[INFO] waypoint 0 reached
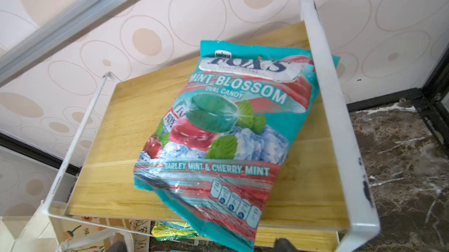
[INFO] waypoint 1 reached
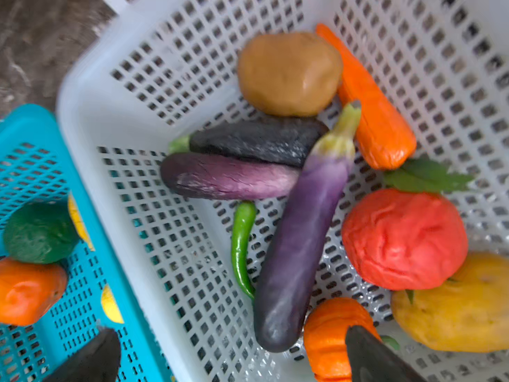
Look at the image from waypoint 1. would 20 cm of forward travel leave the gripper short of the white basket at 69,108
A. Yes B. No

B

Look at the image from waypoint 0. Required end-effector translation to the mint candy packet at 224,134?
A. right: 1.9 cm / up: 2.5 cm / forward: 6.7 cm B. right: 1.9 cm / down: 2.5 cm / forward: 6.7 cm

A

